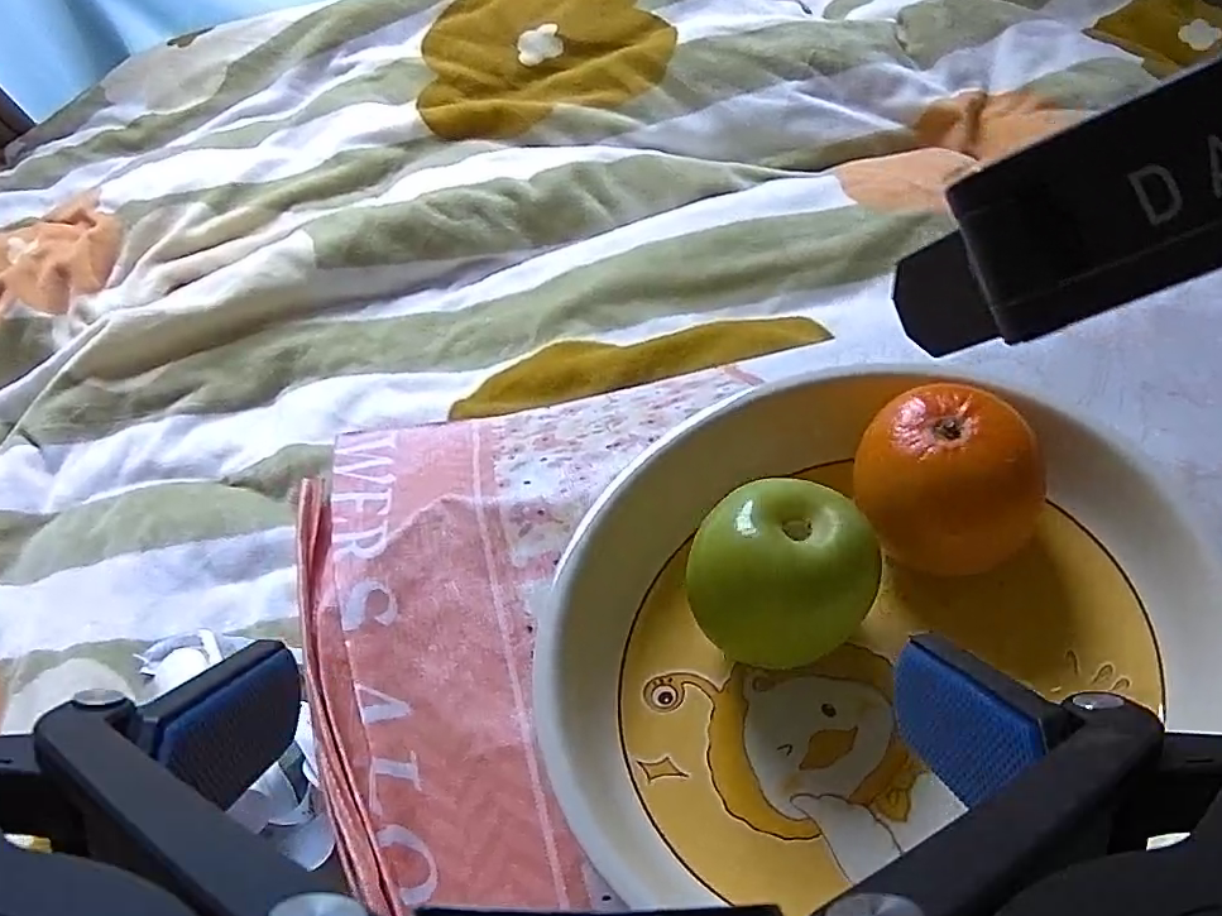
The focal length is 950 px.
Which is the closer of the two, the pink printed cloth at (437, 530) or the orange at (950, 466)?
The orange.
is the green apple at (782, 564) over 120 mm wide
No.
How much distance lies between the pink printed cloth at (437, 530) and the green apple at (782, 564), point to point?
138 mm.
